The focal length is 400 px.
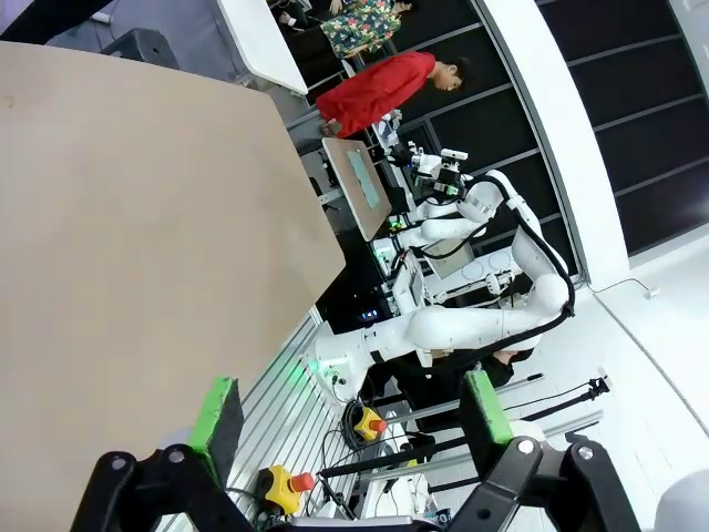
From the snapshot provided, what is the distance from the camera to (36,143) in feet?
1.153

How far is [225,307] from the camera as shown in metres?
0.624

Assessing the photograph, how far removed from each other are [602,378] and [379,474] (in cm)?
67.8

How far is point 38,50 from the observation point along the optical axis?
1.186ft

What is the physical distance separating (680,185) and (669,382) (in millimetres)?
2450

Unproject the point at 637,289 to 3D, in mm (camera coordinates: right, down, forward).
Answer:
(2609, 160, 3056)

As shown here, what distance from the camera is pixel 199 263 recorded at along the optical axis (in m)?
0.599

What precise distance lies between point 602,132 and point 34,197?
4230 millimetres

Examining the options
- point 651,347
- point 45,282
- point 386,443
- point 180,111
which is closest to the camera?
point 45,282

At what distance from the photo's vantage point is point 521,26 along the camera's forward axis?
309.6 cm

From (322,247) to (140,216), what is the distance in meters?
0.649

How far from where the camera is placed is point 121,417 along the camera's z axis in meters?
0.369

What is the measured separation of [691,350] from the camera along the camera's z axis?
206.9 centimetres

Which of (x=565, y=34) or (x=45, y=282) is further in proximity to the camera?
(x=565, y=34)

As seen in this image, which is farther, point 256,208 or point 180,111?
point 256,208

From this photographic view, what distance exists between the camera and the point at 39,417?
10.84 inches

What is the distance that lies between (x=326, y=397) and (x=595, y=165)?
3.588m

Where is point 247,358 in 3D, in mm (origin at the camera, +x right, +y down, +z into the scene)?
(-173, 140, 629)

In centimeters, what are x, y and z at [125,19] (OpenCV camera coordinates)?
(-134.4, -149.0, 175.9)

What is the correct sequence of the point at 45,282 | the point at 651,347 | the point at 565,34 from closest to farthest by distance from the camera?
the point at 45,282, the point at 651,347, the point at 565,34

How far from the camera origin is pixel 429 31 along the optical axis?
348.7cm

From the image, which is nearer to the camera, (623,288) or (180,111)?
(180,111)

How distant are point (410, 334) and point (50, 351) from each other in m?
0.879
